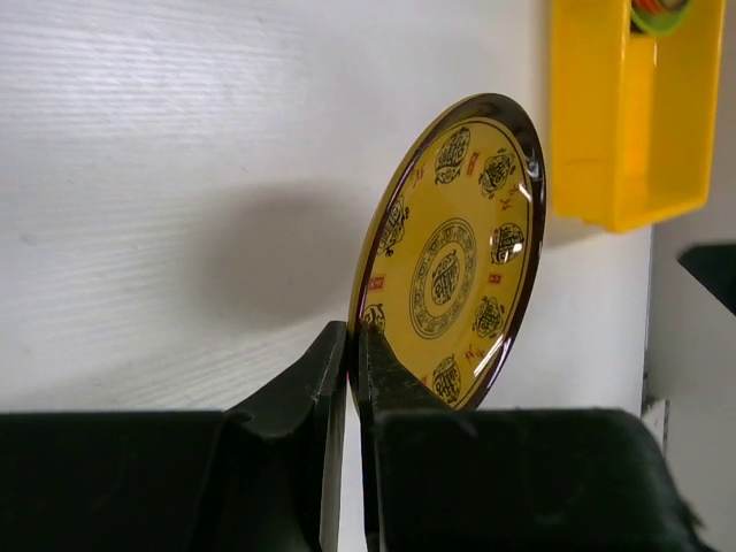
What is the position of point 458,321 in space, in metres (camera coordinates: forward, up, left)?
(0.218, -0.019, -0.042)

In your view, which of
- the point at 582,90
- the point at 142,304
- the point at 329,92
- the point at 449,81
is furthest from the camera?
the point at 582,90

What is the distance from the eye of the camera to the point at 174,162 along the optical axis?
20.2cm

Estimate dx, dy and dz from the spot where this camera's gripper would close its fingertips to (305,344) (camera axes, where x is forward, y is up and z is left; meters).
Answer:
(0.110, -0.019, 0.032)

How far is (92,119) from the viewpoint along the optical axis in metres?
0.180

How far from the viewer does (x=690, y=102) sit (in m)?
0.493

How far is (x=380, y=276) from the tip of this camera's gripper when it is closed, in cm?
2.3

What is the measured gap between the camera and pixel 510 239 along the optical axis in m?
0.227

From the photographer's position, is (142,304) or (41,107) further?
(142,304)

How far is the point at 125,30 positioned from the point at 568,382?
480 mm

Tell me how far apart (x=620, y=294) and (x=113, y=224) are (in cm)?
53.8

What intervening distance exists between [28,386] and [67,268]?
0.050 m

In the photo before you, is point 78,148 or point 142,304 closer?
point 78,148

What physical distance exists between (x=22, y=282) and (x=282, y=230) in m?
0.115

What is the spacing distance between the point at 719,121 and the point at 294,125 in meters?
0.591

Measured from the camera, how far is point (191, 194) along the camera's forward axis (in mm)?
209

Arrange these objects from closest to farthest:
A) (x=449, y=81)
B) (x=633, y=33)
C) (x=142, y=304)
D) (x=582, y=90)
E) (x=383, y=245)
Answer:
1. (x=383, y=245)
2. (x=142, y=304)
3. (x=449, y=81)
4. (x=582, y=90)
5. (x=633, y=33)

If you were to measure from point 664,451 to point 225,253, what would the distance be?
77.7cm

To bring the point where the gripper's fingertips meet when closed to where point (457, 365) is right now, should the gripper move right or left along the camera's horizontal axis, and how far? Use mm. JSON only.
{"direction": "right", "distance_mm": 47}

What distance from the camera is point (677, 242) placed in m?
0.611

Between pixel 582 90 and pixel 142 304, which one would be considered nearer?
pixel 142 304

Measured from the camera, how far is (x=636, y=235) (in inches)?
21.42

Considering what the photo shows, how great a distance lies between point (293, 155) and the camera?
0.787 ft

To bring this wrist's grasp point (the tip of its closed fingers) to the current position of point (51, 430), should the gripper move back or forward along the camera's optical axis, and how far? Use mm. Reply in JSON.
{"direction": "back", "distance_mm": 116}

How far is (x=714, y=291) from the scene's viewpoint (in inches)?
10.30

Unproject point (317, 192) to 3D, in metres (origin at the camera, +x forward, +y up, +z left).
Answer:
(0.252, 0.050, 0.030)

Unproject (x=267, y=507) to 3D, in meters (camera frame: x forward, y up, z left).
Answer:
(0.052, -0.026, 0.012)
